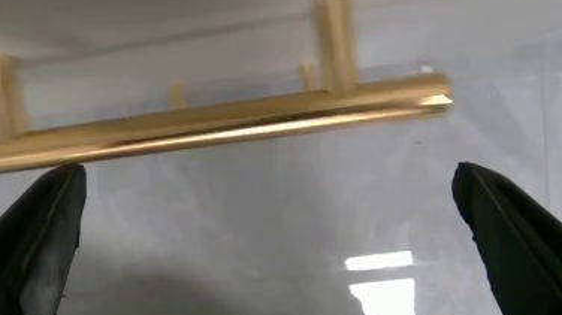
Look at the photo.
- the surface at (45, 199) depth from viewpoint: 3.9 inches
- measured depth of the surface at (314, 284): 22.9 inches
- the surface at (479, 309) / the surface at (214, 291) distance: 12.2 inches
- camera-to-surface at (214, 291) distance: 23.1 inches
- direct distance the surface at (45, 199)–the surface at (354, 158): 18.8 inches
- the surface at (479, 309) depth from viewpoint: 22.6 inches
- the surface at (192, 312) depth: 23.3 inches
- the surface at (192, 312)–the surface at (277, 3) distance: 20.9 inches
